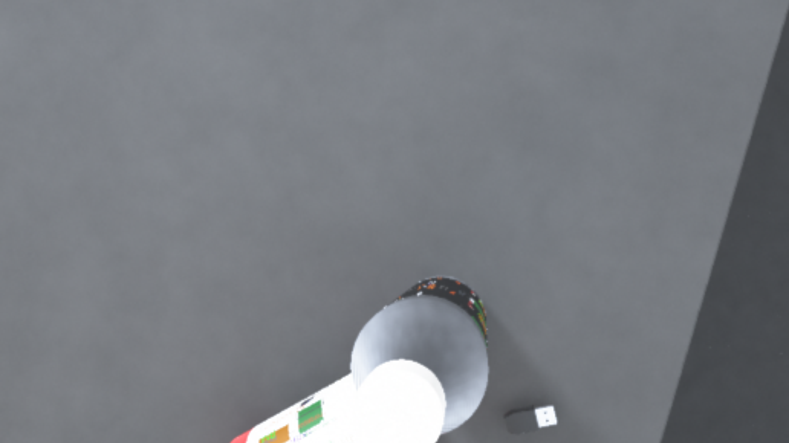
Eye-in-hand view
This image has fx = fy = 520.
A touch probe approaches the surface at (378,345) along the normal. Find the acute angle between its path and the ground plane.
~24°.
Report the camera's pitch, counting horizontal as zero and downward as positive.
~80°.
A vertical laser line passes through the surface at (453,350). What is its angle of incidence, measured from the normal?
~66°.
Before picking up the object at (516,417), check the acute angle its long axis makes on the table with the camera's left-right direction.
~14°.
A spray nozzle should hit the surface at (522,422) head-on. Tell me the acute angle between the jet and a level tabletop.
~89°.
